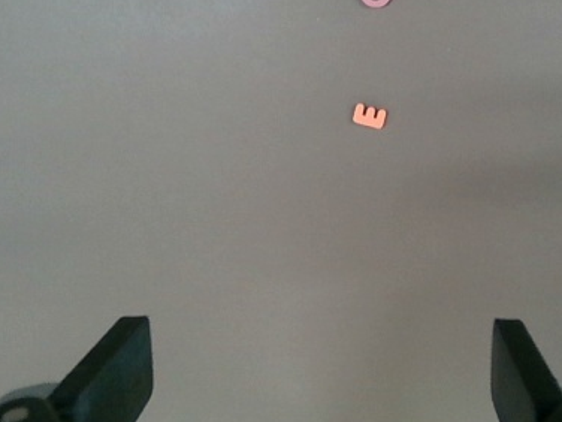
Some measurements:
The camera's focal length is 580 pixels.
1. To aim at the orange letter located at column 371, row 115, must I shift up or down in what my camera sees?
Up.
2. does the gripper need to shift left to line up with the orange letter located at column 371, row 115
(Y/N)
N.
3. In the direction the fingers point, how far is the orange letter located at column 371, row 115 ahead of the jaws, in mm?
443 millimeters.
